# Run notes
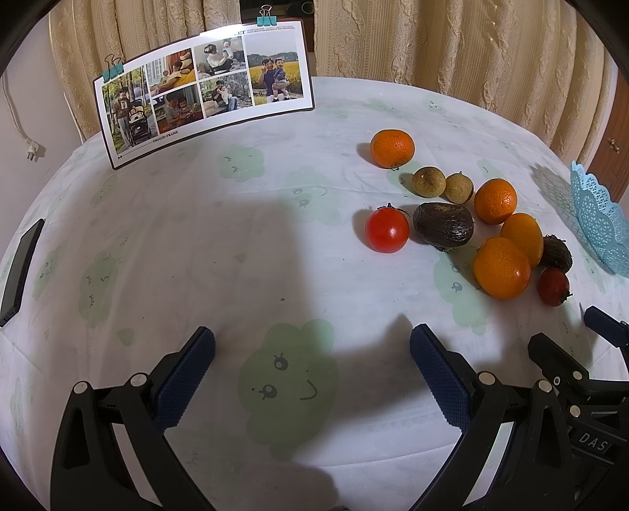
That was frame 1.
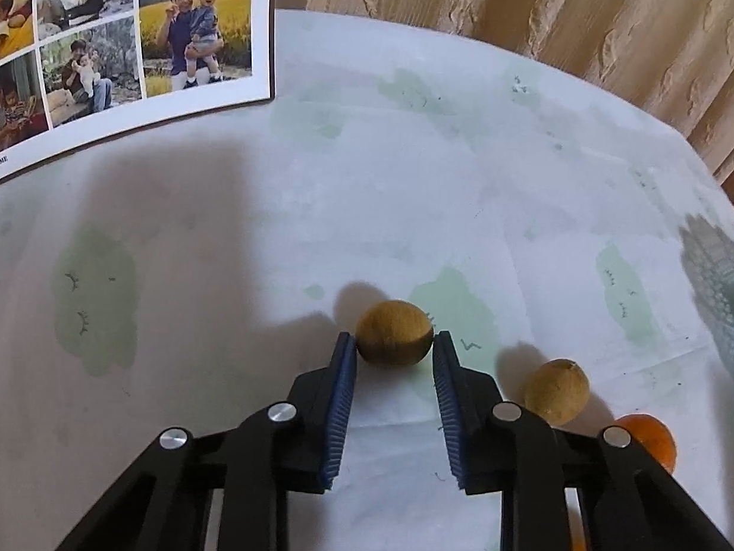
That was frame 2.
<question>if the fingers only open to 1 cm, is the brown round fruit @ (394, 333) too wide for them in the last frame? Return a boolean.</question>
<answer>True</answer>
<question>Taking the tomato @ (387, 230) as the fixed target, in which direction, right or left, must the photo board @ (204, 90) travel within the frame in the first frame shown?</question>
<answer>Right.</answer>
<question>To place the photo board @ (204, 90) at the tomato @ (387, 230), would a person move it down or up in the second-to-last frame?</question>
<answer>Down.</answer>
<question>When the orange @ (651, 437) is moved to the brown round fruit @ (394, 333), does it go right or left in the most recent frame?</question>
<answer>Left.</answer>
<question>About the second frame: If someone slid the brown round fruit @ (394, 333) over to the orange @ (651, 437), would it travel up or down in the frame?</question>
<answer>Down.</answer>
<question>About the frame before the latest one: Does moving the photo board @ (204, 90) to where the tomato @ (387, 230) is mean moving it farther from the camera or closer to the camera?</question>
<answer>Closer.</answer>
